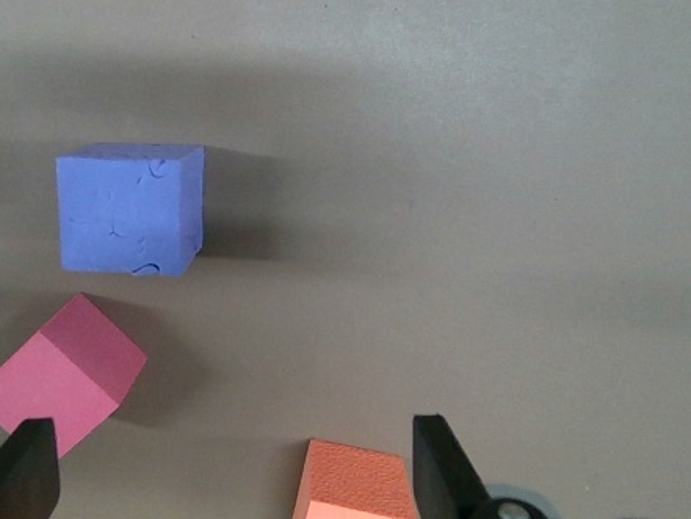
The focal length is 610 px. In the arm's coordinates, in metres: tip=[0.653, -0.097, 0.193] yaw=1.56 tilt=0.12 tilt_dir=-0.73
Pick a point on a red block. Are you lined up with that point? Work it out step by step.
Red block: pixel (61, 375)
Spot straight below the gripper: (281, 236)
Error right in the picture ≈ -0.114 m
Error up in the picture ≈ -0.061 m
Picture right, in the arm's axes = (cos(yaw), sin(yaw)) = (cos(1.56), sin(1.56)) = (0.011, 1.000)
Picture up, in the arm's axes = (-sin(yaw), cos(yaw)) = (-1.000, 0.011)
Move = error right × picture right + error up × picture up = -0.114 × (0.011, 1.000) + (-0.061) × (-1.000, 0.011) = (0.060, -0.115) m
Target = tip + move = (0.653, -0.097) + (0.060, -0.115) = (0.713, -0.212) m
Distance to move = √(0.060² + (-0.115)²) = 0.130 m
Lined up (within 0.02 m)? 0.130 ≥ 0.02, so no
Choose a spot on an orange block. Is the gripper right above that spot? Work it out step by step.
Orange block: pixel (356, 518)
Spot straight below the gripper: (281, 236)
Error right in the picture ≈ 0.043 m
Error up in the picture ≈ -0.143 m
Picture right, in the arm's axes = (cos(yaw), sin(yaw)) = (cos(1.56), sin(1.56)) = (0.011, 1.000)
Picture up, in the arm's axes = (-sin(yaw), cos(yaw)) = (-1.000, 0.011)
Move = error right × picture right + error up × picture up = 0.043 × (0.011, 1.000) + (-0.143) × (-1.000, 0.011) = (0.143, 0.041) m
Target = tip + move = (0.653, -0.097) + (0.143, 0.041) = (0.796, -0.056) m
Distance to move = √(0.143² + 0.041²) = 0.149 m
Lined up (within 0.02 m)? 0.149 ≥ 0.02, so no
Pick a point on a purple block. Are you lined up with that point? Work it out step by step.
Purple block: pixel (129, 210)
Spot straight below the gripper: (281, 236)
Error right in the picture ≈ -0.071 m
Error up in the picture ≈ 0.029 m
Picture right, in the arm's axes = (cos(yaw), sin(yaw)) = (cos(1.56), sin(1.56)) = (0.011, 1.000)
Picture up, in the arm's axes = (-sin(yaw), cos(yaw)) = (-1.000, 0.011)
Move = error right × picture right + error up × picture up = -0.071 × (0.011, 1.000) + 0.029 × (-1.000, 0.011) = (-0.030, -0.071) m
Target = tip + move = (0.653, -0.097) + (-0.030, -0.071) = (0.623, -0.168) m
Distance to move = √((-0.030)² + (-0.071)²) = 0.077 m
Lined up (within 0.02 m)? 0.077 ≥ 0.02, so no
